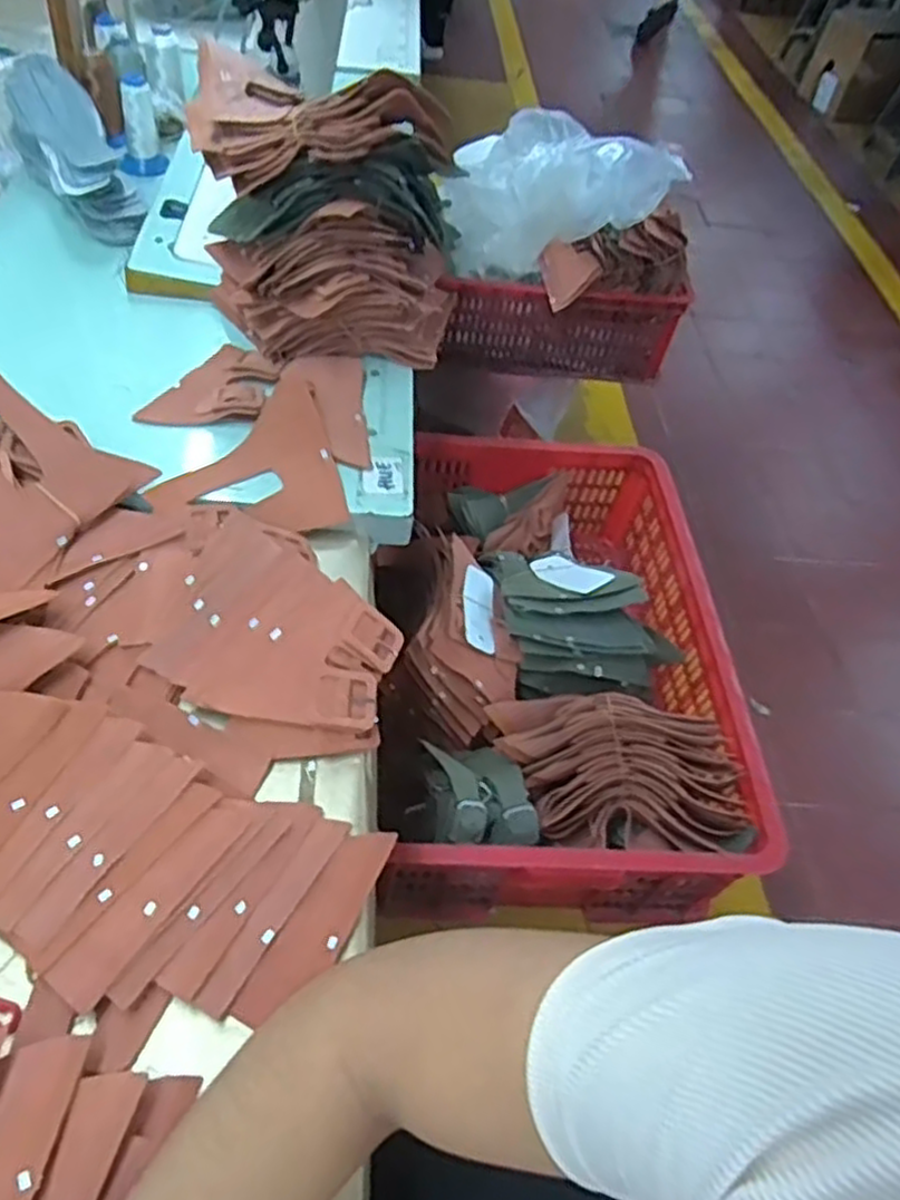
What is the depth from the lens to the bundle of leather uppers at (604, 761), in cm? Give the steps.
Edge pixels: (495, 748), (733, 760)
Actual span parallel to the image plane ≈ 26.8 cm
Span in pixels = √((733 − 495)² + (760 − 748)²) = 238 px
Focal length ≈ 790 px
Distance from the camera = focal length × actual span / span in pixels = 790 × 26.8 / 238 = 89.0 cm
